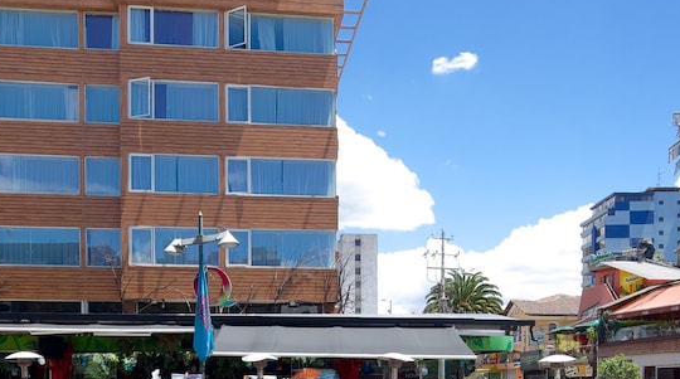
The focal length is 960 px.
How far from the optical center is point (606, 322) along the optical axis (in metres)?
56.4

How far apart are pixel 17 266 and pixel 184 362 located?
866cm

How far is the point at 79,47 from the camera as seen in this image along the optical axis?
36.0 metres

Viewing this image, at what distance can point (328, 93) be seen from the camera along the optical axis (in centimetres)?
3658

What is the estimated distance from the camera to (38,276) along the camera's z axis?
3503cm

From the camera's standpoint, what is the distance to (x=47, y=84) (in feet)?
117

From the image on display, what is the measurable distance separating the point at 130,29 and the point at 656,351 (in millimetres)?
31210

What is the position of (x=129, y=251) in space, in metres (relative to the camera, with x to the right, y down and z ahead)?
(-7.63, 2.23, 34.39)

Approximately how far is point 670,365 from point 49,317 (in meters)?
33.4

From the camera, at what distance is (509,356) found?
7639 cm

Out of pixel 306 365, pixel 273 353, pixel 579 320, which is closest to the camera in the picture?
pixel 273 353

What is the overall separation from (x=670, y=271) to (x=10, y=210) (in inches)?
1707

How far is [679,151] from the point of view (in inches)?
3030

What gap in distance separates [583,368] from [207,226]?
4284 cm

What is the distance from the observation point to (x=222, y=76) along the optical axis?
117 feet

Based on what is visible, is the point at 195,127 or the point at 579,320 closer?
the point at 195,127

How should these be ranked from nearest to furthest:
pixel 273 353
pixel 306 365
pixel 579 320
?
pixel 273 353
pixel 306 365
pixel 579 320

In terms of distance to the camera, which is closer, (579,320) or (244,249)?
(244,249)

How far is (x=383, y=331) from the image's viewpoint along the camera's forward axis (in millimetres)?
27131

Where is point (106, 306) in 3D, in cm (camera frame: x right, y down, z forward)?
(-902, 452, 3670)

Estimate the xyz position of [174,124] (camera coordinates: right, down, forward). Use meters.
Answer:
(-6.12, -2.41, 35.18)

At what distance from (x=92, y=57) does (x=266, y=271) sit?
411 inches
